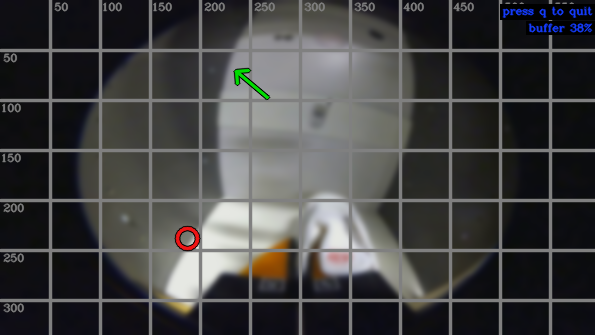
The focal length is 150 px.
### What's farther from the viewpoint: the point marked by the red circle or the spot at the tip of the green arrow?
The spot at the tip of the green arrow

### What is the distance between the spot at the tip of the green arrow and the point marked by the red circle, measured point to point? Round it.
0.30 m

